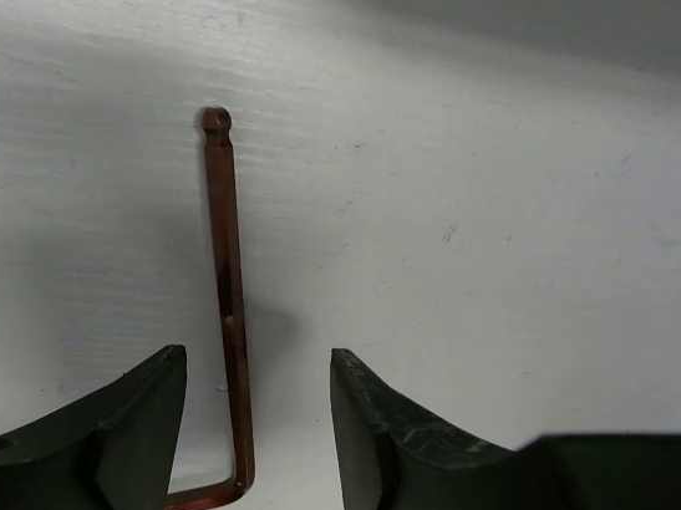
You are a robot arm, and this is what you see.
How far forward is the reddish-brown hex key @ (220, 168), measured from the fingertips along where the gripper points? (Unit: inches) ~1.4 in
